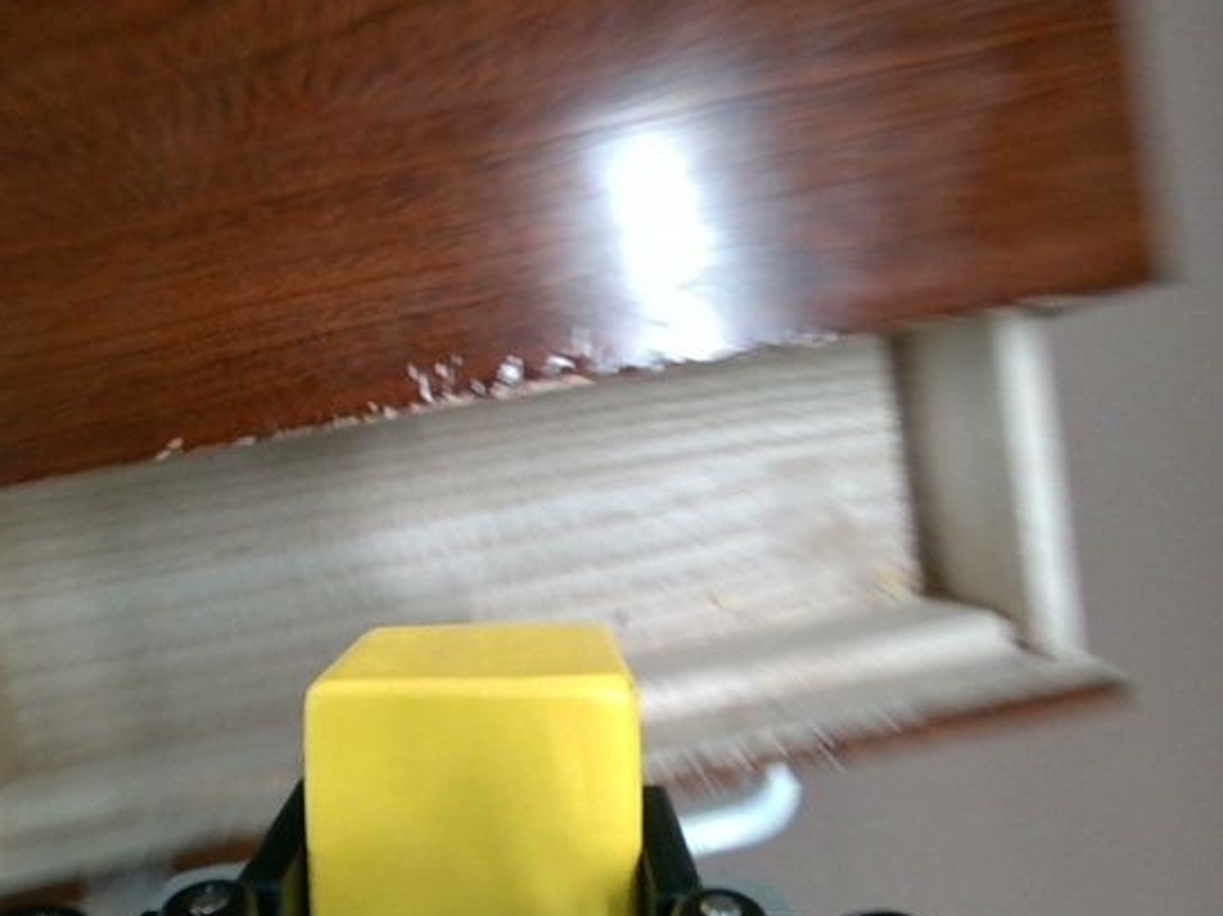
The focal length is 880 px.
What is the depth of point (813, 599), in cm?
28.9
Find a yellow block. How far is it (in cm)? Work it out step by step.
Position in the image: (474, 752)
Opposite edges: (308, 818), (640, 808)
Apparent span = √((640 - 308)² + (818 - 808)²) = 332 px
Real span ≈ 5.1 cm
Distance from the camera = focal length × real span / apparent span = 880 × 5.1 / 332 = 13.5 cm
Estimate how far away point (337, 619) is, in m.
0.279
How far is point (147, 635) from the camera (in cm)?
27.5
